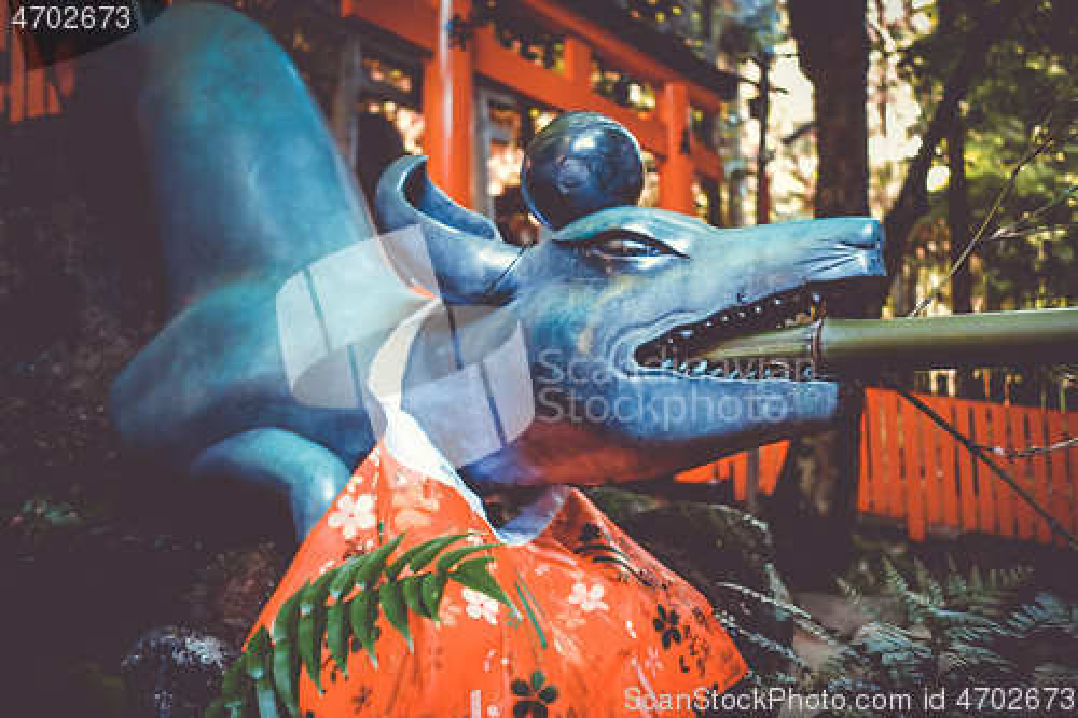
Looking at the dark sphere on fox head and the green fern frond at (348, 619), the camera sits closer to the green fern frond.
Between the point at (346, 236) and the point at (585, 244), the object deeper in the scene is the point at (346, 236).
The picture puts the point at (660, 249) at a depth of 0.641 m.
